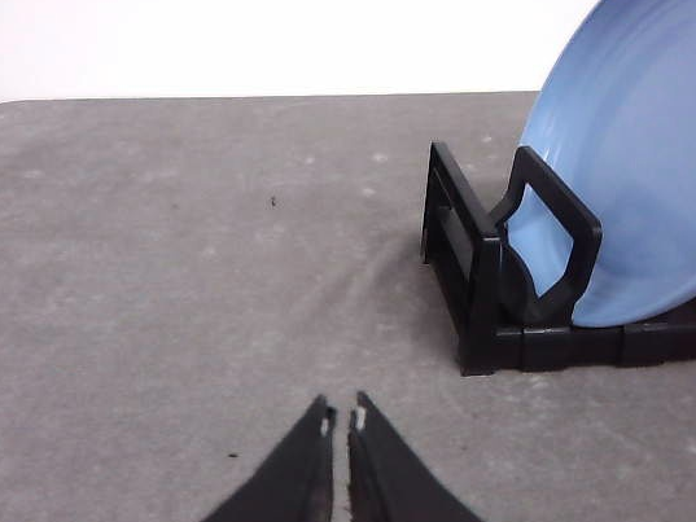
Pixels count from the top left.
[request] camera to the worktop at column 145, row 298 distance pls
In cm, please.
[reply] ~35.2 cm.
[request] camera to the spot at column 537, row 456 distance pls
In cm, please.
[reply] ~25.3 cm.
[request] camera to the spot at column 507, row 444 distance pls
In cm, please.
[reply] ~25.8 cm.
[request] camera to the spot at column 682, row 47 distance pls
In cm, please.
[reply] ~32.3 cm.
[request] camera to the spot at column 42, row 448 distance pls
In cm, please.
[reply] ~25.5 cm.
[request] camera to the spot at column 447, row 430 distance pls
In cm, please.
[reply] ~26.5 cm.
